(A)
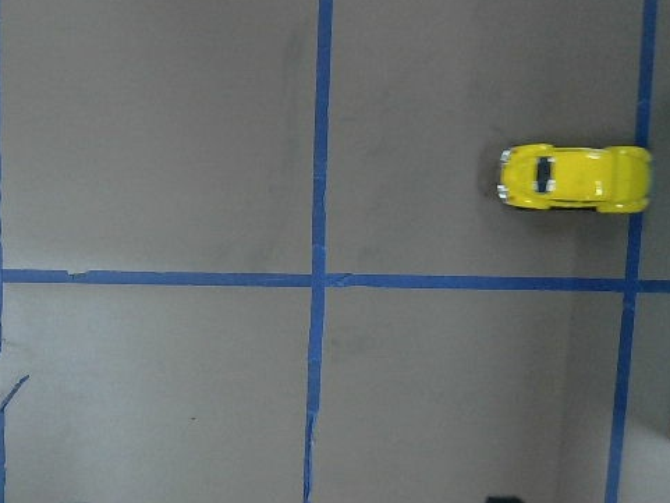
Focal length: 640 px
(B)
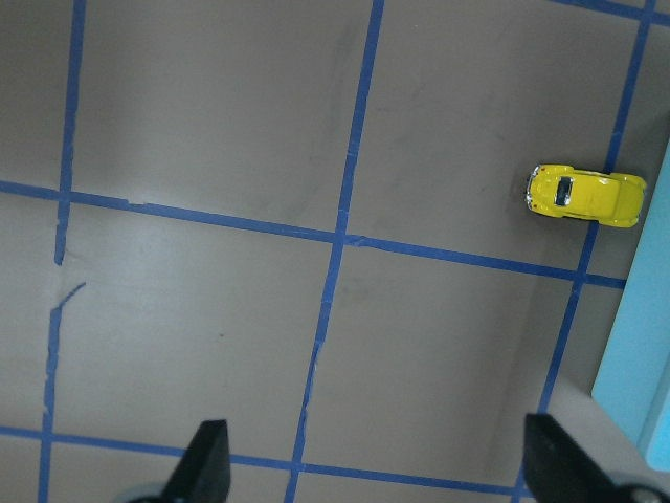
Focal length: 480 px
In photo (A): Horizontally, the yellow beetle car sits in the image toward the right.
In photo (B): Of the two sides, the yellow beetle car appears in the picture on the right.
